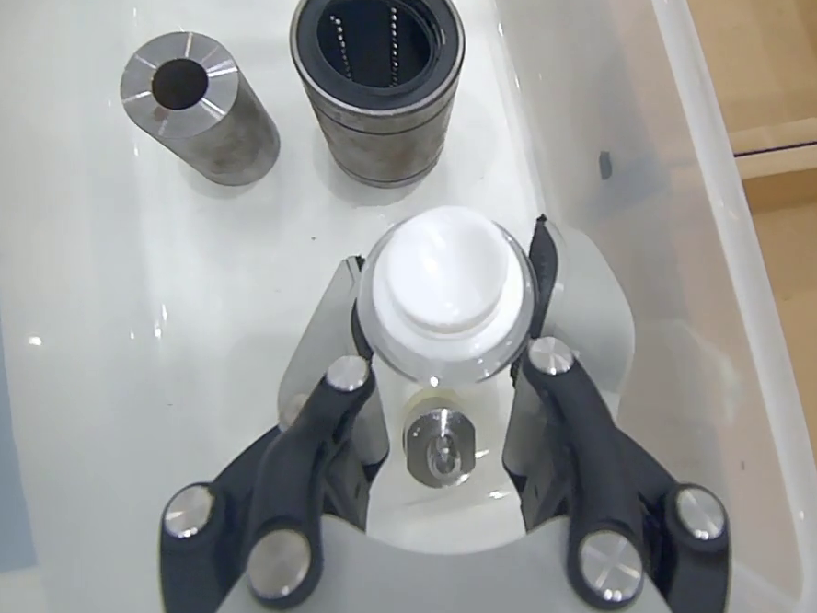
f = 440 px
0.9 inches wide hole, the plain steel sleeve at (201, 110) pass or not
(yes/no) No.
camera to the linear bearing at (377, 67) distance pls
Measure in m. About 0.168 meters.
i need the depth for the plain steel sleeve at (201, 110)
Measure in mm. About 142 millimeters.
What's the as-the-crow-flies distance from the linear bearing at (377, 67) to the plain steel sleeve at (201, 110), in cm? About 6.4 centimeters.
